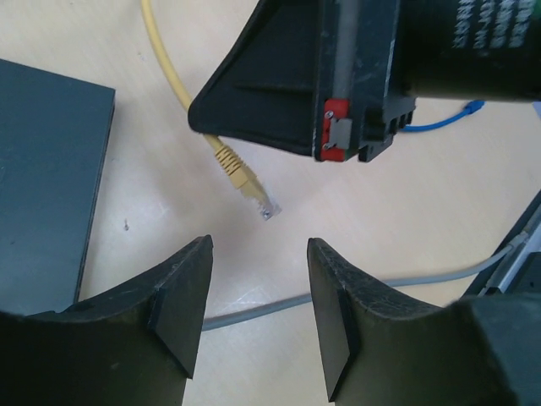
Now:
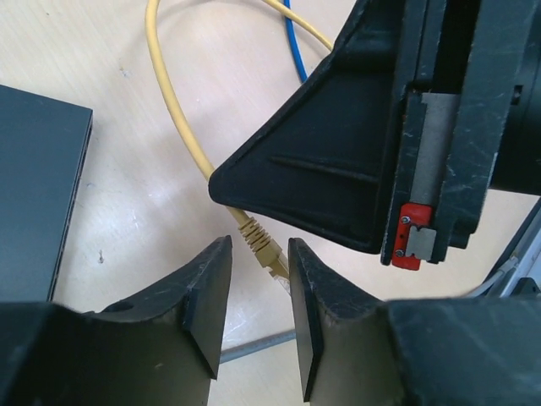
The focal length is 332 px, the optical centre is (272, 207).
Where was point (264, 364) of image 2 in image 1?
[276, 325]
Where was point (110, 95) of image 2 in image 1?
[130, 77]
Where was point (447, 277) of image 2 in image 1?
[455, 249]
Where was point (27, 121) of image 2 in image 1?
[59, 100]
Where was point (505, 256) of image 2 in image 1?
[515, 232]
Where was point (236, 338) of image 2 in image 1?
[250, 301]
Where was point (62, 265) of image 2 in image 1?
[92, 231]
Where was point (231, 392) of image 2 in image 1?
[246, 349]
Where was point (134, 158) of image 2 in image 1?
[153, 135]
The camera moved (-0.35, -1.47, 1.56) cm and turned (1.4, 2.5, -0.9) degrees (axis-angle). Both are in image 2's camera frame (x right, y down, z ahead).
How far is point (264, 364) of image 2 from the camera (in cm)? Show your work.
In image 1: (276, 325)
Lens distortion: small
Without the rotation = (276, 325) rotated by (-1.4, -2.5, 0.9) degrees = (260, 334)
Disparity in y = 334 - 364 = -30 px
Pixels from centre = 334 - 207 = 127 px
Depth = (focal length * move down - pixels from centre * move ahead) / disparity = (332 * (-1.47) - 127 * 1.56) / (-30) = (-488.04 - 198.12) / (-30) = -686.16 / (-30) = 22.9 cm
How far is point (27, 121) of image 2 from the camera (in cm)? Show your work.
In image 1: (59, 100)
Lens distortion: small
Without the rotation = (59, 100) rotated by (-1.4, -2.5, 0.9) degrees = (41, 102)
Disparity in y = 102 - 121 = -19 px
Pixels from centre = 102 - 207 = -105 px
Depth = (focal length * move down - pixels from centre * move ahead) / disparity = (332 * (-1.47) - (-105) * 1.56) / (-19) = (-488.04 - (-163.8)) / (-19) = -324.24 / (-19) = 17.1 cm
